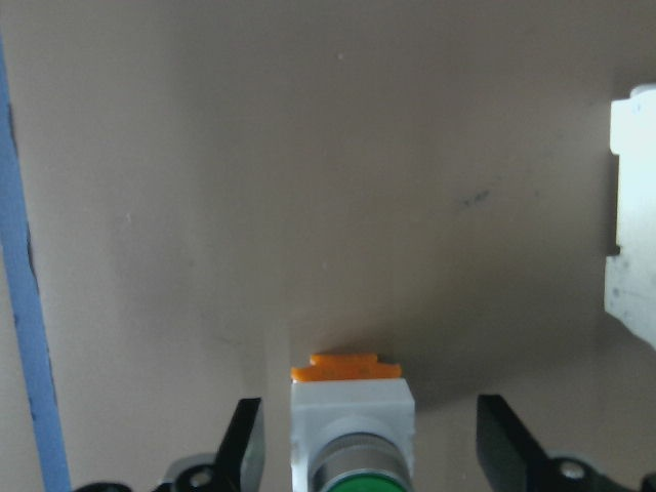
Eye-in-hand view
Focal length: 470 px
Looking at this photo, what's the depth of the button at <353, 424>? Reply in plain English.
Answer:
I'd say 5.1 inches.
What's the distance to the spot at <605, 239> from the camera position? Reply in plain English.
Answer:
I'd estimate 6.5 inches.
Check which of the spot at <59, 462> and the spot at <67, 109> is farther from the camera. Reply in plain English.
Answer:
The spot at <59, 462>, I'd say.
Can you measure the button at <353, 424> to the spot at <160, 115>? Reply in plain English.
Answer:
About 4.3 inches apart.
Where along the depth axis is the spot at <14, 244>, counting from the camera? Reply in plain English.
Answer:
Approximately 6.1 inches.
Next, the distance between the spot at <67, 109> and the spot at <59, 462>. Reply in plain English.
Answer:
~5.0 inches
